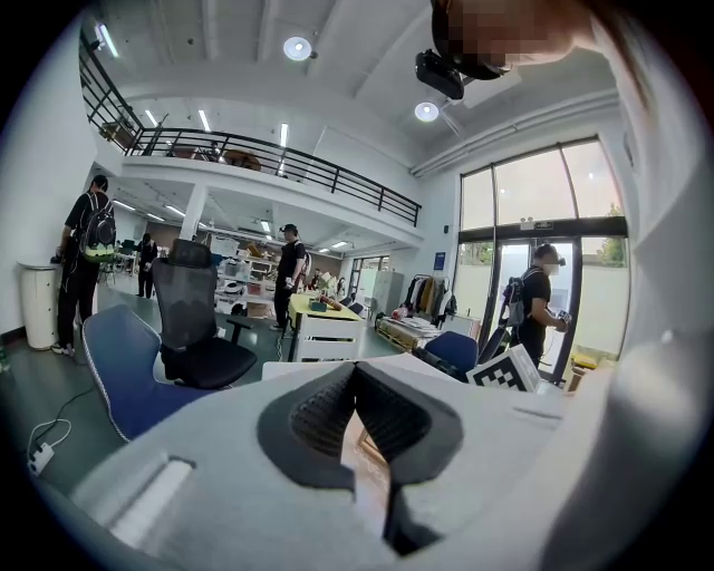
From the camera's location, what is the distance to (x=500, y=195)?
9.177 ft

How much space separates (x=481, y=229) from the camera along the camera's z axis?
314.3cm

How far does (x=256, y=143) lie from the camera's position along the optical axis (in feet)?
8.60

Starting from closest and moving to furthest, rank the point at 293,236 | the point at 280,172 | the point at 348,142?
1. the point at 293,236
2. the point at 280,172
3. the point at 348,142

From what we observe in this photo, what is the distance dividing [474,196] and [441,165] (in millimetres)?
1278

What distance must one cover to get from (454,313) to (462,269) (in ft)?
3.85

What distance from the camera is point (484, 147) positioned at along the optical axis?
2.71 m

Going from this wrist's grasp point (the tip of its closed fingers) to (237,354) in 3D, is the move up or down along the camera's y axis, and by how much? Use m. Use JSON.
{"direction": "down", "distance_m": 0.442}

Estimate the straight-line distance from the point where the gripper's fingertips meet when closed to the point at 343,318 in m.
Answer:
1.49

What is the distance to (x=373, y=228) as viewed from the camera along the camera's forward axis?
3.86m

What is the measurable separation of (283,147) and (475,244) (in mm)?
4736

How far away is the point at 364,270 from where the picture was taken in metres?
6.92

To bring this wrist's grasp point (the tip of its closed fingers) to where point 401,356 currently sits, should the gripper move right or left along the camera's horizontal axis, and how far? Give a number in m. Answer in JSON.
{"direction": "right", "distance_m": 0.223}

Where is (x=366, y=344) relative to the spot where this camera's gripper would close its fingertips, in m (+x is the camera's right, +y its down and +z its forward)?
(0.191, 1.128, 2.908)

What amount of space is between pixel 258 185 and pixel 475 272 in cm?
480.5

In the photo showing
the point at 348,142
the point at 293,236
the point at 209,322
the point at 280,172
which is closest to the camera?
the point at 209,322

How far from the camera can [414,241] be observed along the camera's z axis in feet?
14.61

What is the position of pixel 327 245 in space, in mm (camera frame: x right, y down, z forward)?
(-1068, -1327, 6193)

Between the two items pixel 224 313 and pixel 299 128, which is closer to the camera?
pixel 224 313

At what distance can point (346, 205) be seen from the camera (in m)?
3.41

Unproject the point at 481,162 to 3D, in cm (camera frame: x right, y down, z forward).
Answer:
(308.2, -292.4, 302.6)

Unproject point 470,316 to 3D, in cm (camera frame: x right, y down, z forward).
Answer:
(243.0, 74.9, 312.7)

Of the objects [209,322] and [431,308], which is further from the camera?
[431,308]

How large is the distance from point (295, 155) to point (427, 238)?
13.217ft

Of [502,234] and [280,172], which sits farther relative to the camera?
[280,172]

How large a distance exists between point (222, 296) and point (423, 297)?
13.748 feet

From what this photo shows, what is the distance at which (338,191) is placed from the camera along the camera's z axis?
373.1 centimetres
